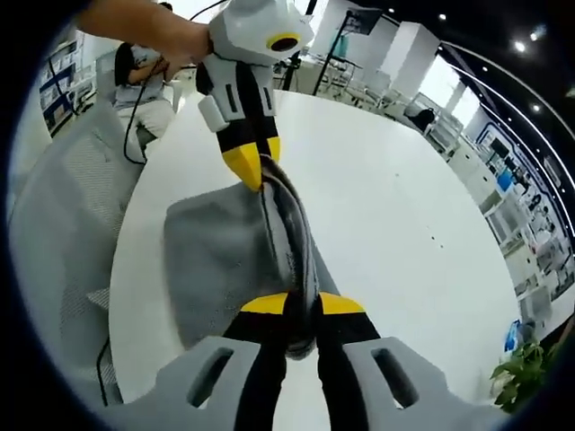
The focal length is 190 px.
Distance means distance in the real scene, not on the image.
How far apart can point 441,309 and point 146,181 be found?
1.896 feet

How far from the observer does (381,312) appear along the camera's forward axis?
22.3cm

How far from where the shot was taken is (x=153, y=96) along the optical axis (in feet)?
2.111

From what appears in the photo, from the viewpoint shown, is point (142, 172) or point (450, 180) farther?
point (450, 180)

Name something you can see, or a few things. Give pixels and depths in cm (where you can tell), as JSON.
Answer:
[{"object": "towel", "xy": [216, 261], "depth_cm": 20.9}, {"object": "grey mesh chair", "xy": [63, 233]}]

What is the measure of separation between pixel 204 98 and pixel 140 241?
0.673ft

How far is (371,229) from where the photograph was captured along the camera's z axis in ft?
1.032

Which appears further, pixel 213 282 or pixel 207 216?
pixel 207 216

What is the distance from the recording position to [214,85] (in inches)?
4.77

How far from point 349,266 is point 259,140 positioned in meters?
0.205

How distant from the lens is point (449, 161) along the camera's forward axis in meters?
1.977

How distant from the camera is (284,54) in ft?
0.468

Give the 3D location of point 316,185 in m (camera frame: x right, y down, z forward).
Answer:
(0.036, -0.045, 0.346)

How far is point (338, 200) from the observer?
336mm

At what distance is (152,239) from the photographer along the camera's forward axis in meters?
0.202

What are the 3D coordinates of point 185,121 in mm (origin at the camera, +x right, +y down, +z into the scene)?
(-282, -224, 383)

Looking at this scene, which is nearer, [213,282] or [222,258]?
[213,282]

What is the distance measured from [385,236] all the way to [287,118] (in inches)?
15.93
